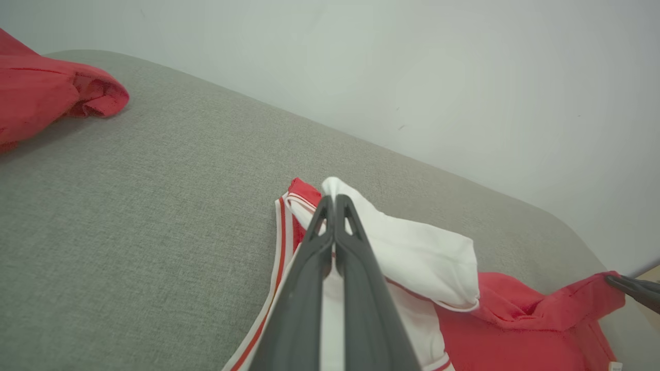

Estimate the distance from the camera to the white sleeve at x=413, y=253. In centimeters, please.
15.4 centimeters
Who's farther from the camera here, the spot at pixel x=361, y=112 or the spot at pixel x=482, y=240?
the spot at pixel x=361, y=112
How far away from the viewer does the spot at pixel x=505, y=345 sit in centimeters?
23.3 centimeters
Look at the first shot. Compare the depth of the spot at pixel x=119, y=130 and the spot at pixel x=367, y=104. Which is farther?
the spot at pixel x=367, y=104
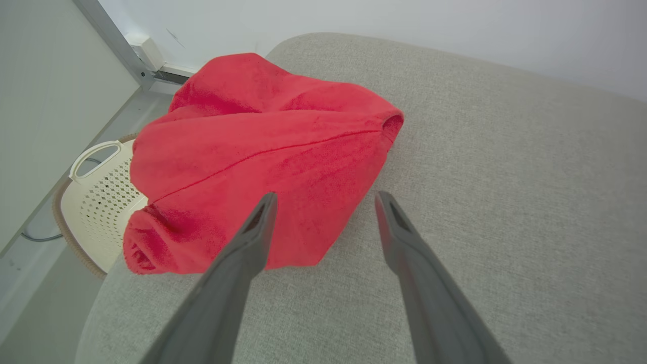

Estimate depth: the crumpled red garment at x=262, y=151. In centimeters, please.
17.3 centimeters
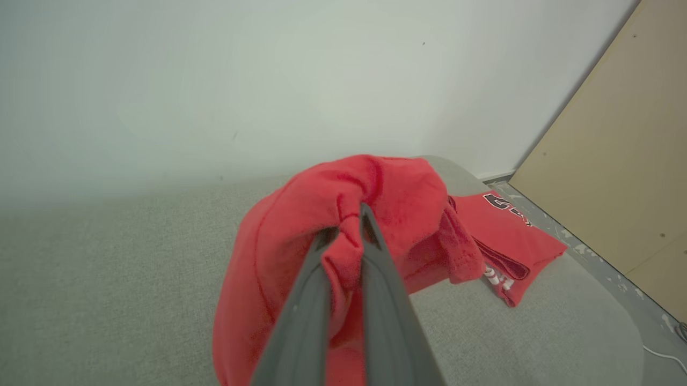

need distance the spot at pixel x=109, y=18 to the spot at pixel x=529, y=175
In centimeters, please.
147.1 centimeters
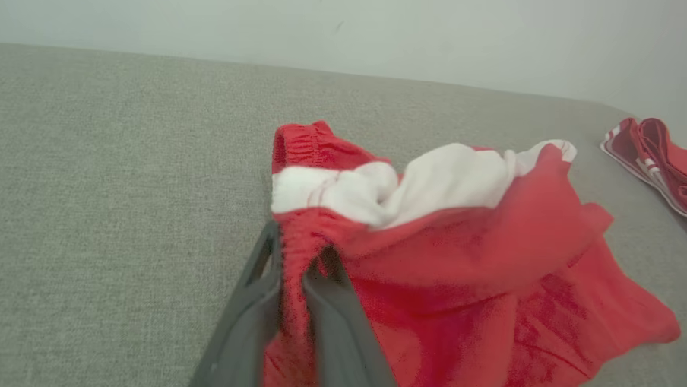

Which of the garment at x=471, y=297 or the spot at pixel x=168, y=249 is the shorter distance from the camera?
the garment at x=471, y=297
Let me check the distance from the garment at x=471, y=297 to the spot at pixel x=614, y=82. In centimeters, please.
82.4 centimeters
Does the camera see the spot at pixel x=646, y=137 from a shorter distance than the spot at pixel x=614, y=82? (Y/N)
Y
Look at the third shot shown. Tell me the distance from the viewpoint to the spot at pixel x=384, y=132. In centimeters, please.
67.0 centimeters
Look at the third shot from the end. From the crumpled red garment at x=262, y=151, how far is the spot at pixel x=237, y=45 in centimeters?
55.5 centimeters
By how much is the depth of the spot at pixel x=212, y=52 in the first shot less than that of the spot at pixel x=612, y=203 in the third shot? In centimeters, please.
44.1 centimeters
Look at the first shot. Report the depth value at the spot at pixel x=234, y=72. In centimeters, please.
54.3 centimeters
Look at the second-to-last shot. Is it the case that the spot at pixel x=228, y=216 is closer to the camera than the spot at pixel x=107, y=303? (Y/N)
N
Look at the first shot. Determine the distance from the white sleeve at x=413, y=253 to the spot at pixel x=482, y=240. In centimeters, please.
24.9 centimeters
